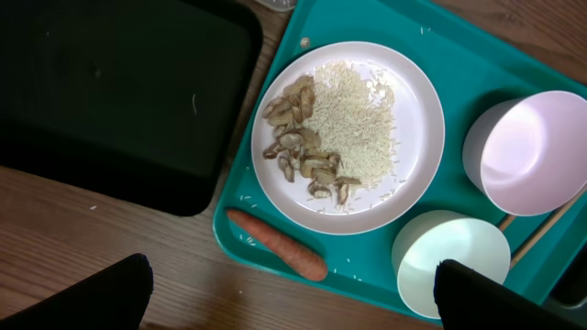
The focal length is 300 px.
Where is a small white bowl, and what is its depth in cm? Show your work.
Location: (525, 149)
Endpoints: (524, 98), (524, 214)
Apparent size = 214 - 98 = 116 px
Real size ~ 11.6 cm
Distance = focal length * real size / apparent size = 300 * 11.6 / 116 = 30.0 cm
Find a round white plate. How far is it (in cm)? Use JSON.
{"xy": [376, 206], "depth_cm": 32.1}
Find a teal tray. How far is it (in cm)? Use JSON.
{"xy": [481, 73], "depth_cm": 29.6}
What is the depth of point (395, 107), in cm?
29.3
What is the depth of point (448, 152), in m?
0.316
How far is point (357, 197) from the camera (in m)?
0.316
